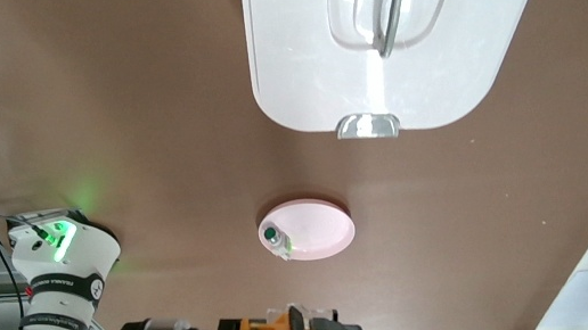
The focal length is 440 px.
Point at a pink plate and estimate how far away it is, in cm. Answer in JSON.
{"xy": [318, 228], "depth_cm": 85.1}
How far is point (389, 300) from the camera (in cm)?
108.4
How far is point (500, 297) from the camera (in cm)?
106.5
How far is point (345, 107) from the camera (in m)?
0.450
